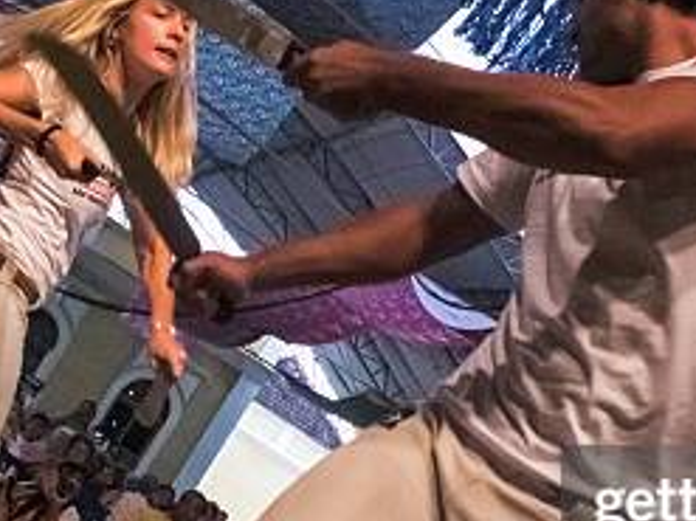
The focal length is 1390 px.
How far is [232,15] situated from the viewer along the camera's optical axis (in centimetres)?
167

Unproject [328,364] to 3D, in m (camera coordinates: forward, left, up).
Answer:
(27.73, 0.39, -2.09)

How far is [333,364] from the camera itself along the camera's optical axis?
90.0ft

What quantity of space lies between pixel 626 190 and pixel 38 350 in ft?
95.8

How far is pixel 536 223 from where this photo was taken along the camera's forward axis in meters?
2.02

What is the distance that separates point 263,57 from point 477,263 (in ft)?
52.7

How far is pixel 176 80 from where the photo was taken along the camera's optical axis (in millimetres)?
3453

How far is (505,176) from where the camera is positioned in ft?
7.13

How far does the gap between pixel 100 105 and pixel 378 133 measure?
1558cm

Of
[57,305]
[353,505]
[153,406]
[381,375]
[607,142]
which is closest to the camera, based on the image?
[607,142]

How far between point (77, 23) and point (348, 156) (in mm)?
15617

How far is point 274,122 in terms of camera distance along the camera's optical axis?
17.2m

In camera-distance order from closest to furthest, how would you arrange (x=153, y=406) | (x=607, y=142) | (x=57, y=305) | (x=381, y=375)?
(x=607, y=142) → (x=153, y=406) → (x=381, y=375) → (x=57, y=305)

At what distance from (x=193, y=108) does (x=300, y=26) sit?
834 cm

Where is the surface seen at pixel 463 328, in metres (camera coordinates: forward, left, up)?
(11.80, -0.99, -0.58)

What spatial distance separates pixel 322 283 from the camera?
7.25 feet

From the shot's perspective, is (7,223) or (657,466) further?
(7,223)

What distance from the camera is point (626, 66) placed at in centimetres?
204

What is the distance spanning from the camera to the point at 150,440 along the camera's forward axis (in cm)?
2932

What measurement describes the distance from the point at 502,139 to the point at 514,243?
15.1 metres

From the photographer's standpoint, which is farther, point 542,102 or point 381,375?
point 381,375

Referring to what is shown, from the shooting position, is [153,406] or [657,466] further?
[153,406]

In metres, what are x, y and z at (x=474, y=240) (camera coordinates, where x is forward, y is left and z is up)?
(2.28, -0.21, 0.03)
